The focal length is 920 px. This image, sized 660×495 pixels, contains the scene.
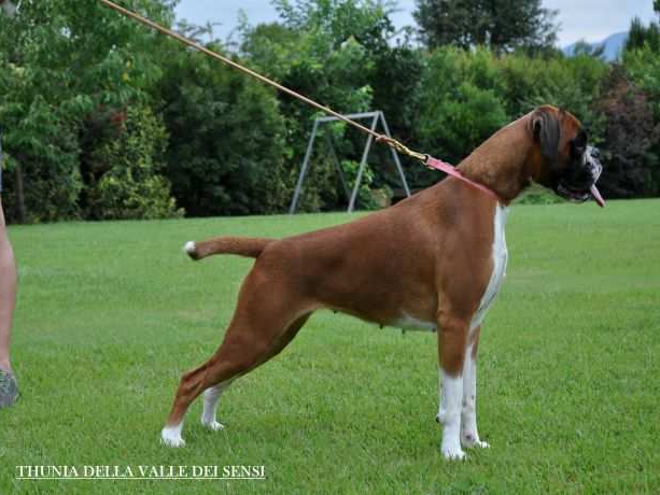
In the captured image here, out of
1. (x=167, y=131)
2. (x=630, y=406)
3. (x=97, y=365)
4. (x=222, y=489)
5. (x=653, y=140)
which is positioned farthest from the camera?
(x=653, y=140)

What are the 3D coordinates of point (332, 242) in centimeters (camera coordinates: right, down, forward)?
(1, -2, 443)

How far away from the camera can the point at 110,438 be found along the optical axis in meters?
4.59

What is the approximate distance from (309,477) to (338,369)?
6.78 feet

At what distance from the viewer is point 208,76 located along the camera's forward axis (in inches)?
885

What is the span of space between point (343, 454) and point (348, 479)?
14.0 inches

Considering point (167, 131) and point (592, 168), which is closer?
point (592, 168)

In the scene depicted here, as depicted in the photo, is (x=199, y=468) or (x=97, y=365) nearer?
(x=199, y=468)

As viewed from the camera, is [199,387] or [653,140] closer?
[199,387]

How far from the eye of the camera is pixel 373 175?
25188 mm

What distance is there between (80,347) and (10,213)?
13880 mm

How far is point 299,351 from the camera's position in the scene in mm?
6586

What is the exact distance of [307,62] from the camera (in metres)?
25.1

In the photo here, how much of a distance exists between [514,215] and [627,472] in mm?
15765

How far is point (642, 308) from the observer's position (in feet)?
25.9

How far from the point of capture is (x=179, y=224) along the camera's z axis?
18.2 m

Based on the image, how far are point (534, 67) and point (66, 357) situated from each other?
27587 millimetres

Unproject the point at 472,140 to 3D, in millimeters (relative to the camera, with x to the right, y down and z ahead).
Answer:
(4366, -3291, 28237)

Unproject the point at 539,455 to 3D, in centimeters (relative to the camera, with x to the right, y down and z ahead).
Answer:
(95, 94, 416)

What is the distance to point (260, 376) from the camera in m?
5.92

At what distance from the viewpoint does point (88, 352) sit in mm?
6597

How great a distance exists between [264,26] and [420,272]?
106 feet

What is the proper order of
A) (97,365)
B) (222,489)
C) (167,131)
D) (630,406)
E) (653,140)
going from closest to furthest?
1. (222,489)
2. (630,406)
3. (97,365)
4. (167,131)
5. (653,140)
